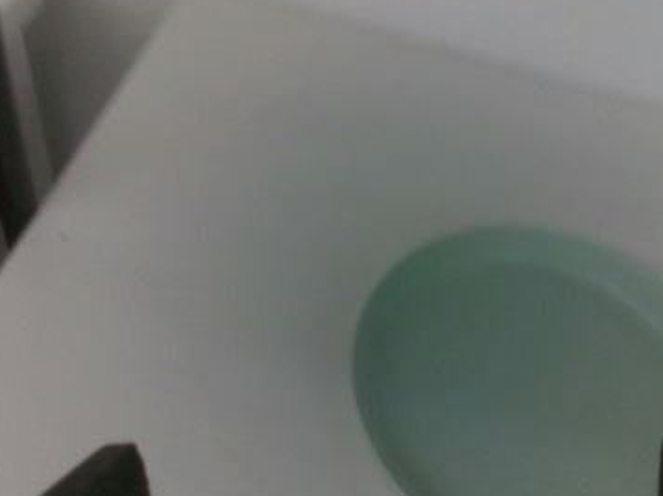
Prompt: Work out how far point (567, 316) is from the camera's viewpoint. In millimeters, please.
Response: About 418mm from the camera.

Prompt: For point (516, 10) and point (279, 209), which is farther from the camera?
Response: Point (516, 10) is the farther one.

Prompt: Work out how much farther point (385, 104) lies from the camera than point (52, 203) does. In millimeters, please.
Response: Around 75mm deeper.

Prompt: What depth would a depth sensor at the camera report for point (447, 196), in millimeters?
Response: 466mm, roughly.

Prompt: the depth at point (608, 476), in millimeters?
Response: 365mm.

